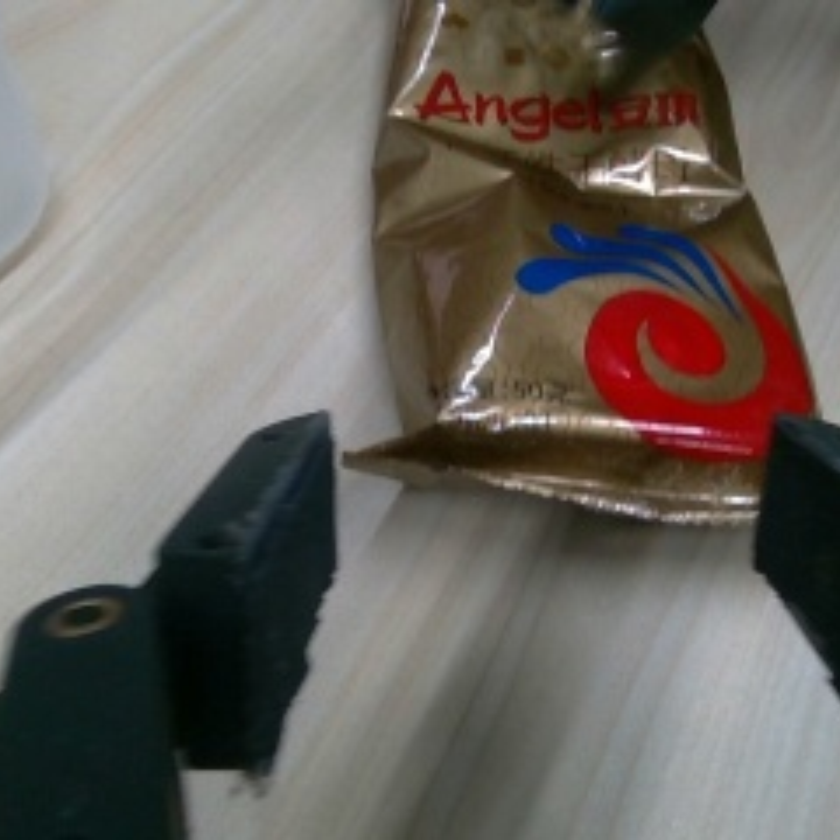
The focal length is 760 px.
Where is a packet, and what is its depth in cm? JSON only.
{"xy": [600, 299], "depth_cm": 14.7}
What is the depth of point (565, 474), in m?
0.136
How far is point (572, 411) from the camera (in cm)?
13.4
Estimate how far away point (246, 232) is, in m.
0.177
